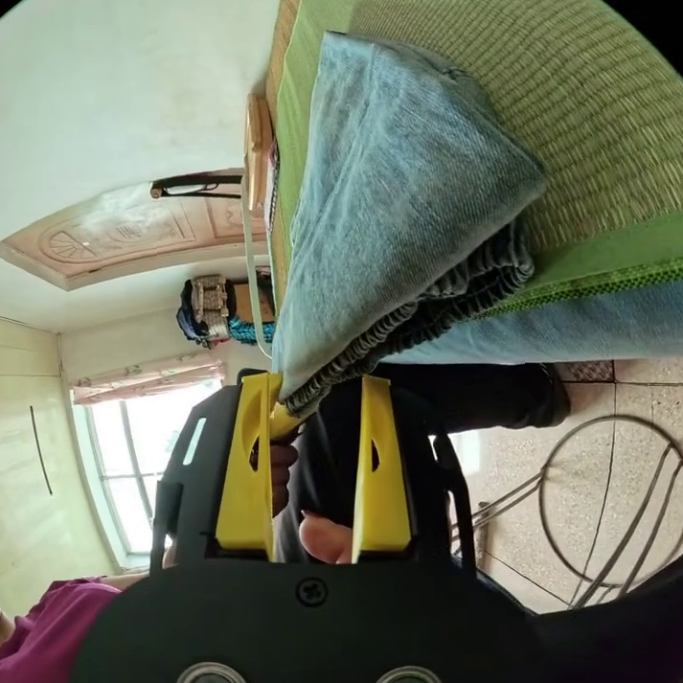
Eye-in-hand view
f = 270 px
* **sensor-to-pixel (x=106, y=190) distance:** 0.99 m.
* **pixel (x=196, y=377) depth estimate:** 3.03 m.
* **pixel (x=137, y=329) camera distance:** 2.85 m.
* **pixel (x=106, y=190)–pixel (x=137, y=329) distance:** 2.40 m.
